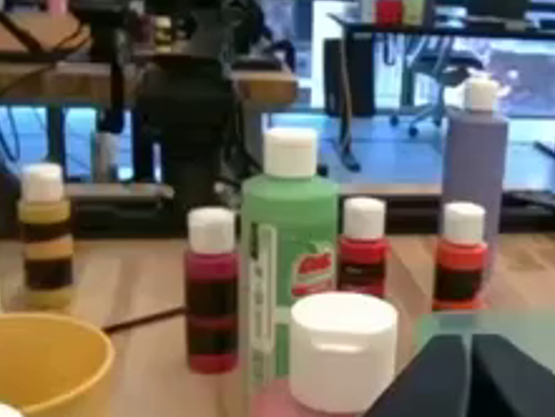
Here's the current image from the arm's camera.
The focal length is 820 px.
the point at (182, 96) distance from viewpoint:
0.718 m
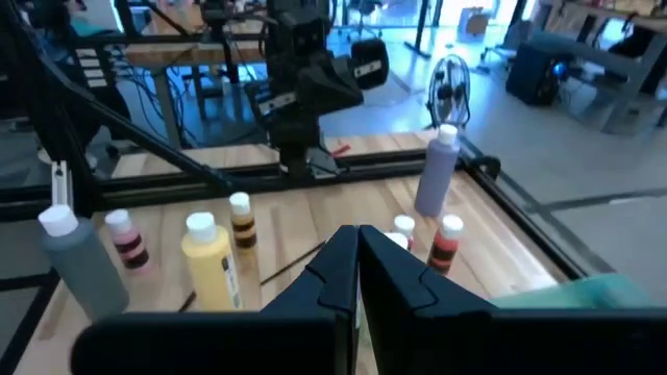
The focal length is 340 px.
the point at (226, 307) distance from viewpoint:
0.403 m
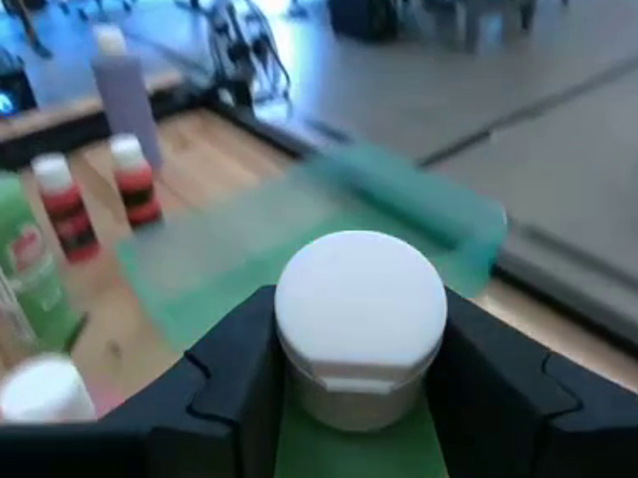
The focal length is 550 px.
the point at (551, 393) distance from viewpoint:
0.066 m
